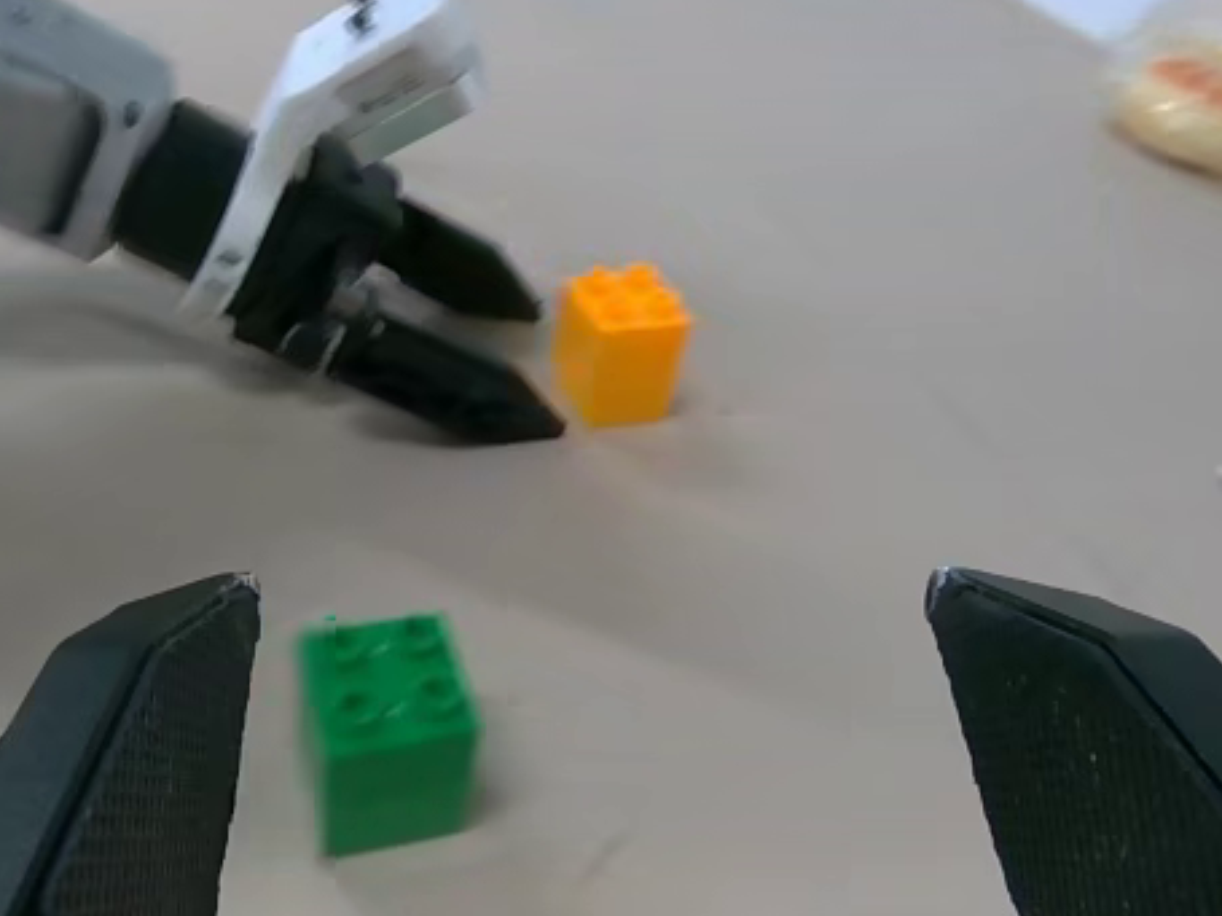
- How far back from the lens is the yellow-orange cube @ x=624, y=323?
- 322 mm
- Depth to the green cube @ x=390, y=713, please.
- 211 mm
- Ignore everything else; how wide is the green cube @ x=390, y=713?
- 34 mm
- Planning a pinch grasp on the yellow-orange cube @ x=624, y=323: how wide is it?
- 42 mm
